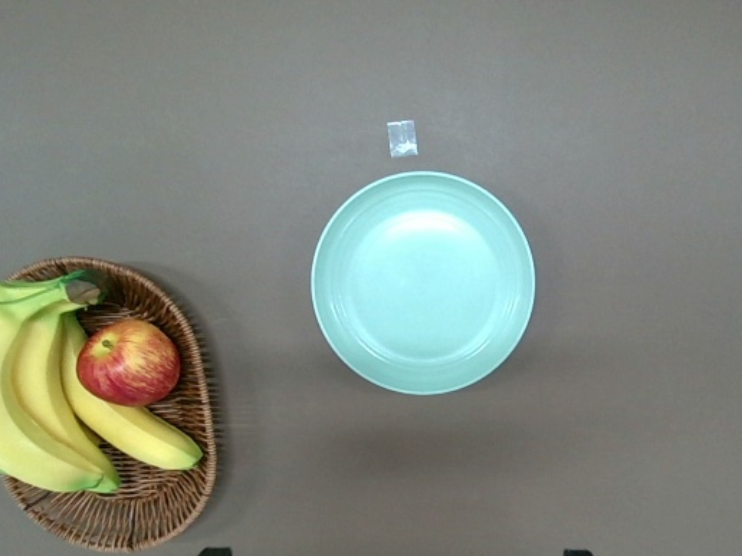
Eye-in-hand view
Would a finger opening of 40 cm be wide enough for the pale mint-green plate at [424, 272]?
Yep

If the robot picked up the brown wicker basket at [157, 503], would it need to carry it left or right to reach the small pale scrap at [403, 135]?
right

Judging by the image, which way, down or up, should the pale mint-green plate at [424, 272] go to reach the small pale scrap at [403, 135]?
up

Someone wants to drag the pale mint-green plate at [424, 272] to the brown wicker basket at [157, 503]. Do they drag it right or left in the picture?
left

